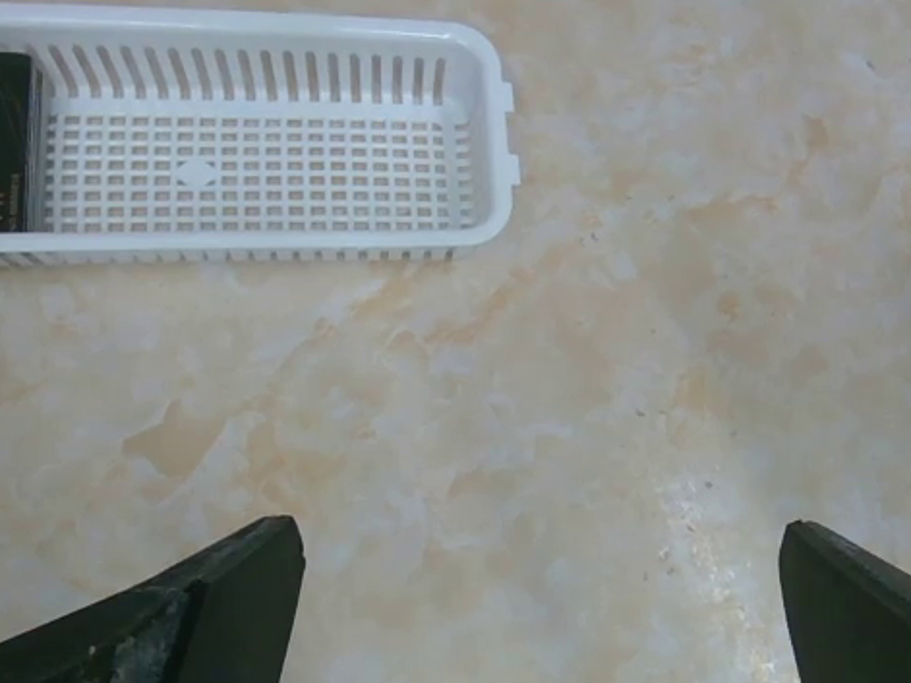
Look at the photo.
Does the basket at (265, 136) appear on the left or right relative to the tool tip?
left
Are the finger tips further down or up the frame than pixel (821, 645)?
up
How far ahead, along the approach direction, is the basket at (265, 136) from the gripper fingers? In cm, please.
approximately 26.9 cm
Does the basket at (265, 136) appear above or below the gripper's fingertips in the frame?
above
